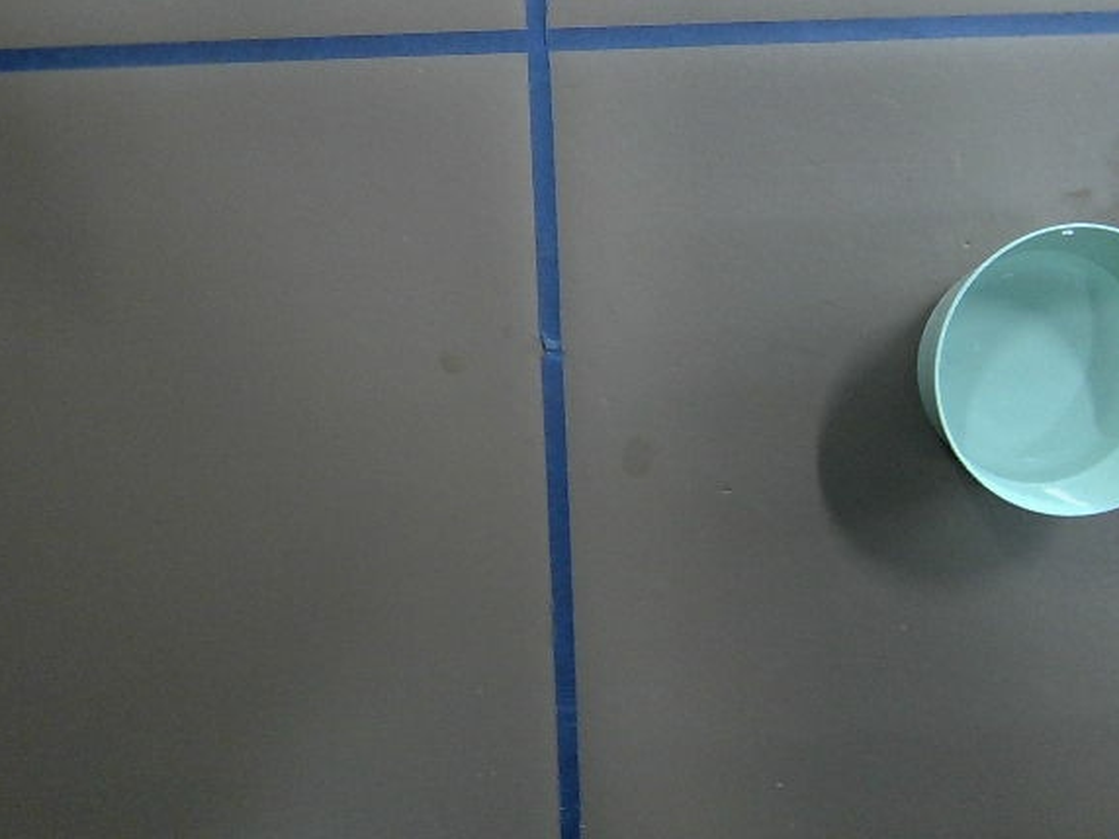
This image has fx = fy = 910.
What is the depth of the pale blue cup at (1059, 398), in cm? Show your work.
Physical span: about 12.0 cm
Edges: (1059, 225), (1059, 515)
Span in the image = 515 - 225 = 290 px
Distance = focal length * physical span / span in the image = 910 * 12.0 / 290 = 37.7 cm
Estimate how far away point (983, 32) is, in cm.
40.1
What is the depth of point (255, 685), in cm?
40.3
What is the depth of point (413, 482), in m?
0.40
